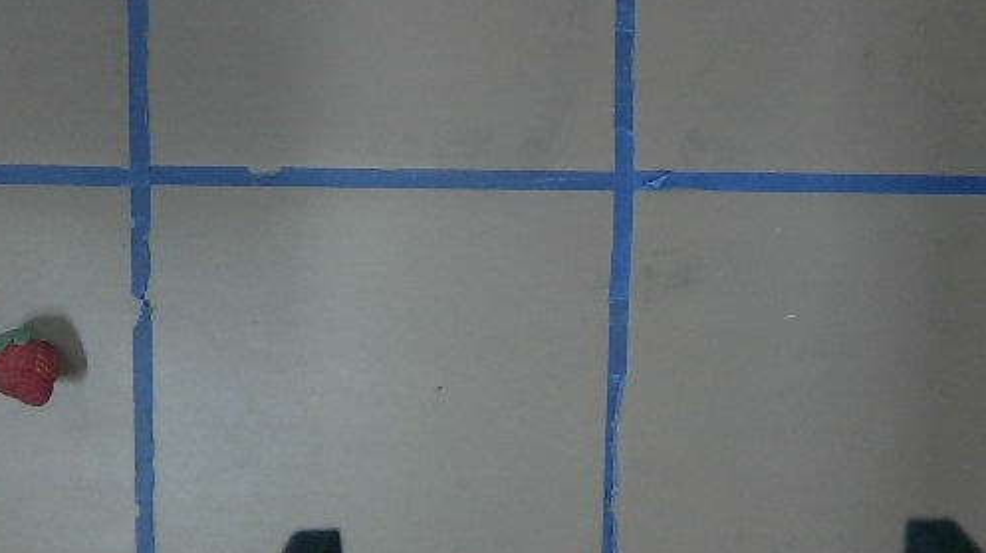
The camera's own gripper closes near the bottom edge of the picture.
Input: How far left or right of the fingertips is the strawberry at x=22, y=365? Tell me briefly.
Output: Roughly 26.5 cm to the left.
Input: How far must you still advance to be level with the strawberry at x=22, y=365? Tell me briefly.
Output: Around 27.1 cm to go.
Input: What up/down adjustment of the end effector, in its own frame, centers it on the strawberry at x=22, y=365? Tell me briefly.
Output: Move the gripper 4.3 cm down.
